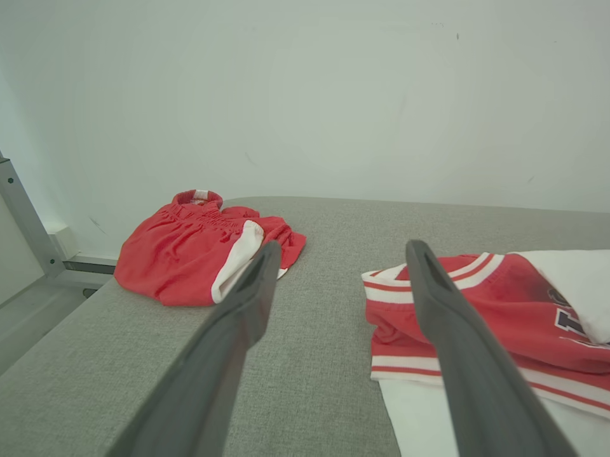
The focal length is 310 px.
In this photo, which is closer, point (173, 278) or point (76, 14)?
point (173, 278)

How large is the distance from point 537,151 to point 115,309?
722 mm

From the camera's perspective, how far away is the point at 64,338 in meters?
0.29

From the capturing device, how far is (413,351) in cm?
21.3

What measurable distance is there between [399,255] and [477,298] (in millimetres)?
133

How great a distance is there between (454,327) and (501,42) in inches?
24.95

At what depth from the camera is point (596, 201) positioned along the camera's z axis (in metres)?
0.55

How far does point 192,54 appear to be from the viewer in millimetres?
640

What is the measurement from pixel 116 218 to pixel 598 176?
3.704 ft

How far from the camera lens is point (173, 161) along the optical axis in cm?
74.6

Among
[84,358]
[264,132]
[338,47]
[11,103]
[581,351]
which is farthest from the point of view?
[11,103]

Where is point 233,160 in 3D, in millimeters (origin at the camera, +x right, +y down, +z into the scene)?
(-155, -151, 709)

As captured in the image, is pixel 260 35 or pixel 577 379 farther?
pixel 260 35

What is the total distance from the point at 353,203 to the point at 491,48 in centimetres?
37.4

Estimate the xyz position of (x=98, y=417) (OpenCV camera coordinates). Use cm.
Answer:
(-14.2, 13.1, 21.5)

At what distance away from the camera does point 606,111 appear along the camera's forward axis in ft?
1.61

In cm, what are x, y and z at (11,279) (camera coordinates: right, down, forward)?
(-67.6, 11.8, 74.6)

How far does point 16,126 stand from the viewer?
81.6 centimetres

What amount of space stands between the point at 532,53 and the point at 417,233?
0.42 m

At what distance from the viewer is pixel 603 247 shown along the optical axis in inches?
12.18

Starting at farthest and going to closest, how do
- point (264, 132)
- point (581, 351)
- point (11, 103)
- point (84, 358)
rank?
point (11, 103) > point (264, 132) > point (84, 358) > point (581, 351)

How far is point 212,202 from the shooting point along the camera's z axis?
0.44 metres

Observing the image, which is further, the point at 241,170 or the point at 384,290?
the point at 241,170
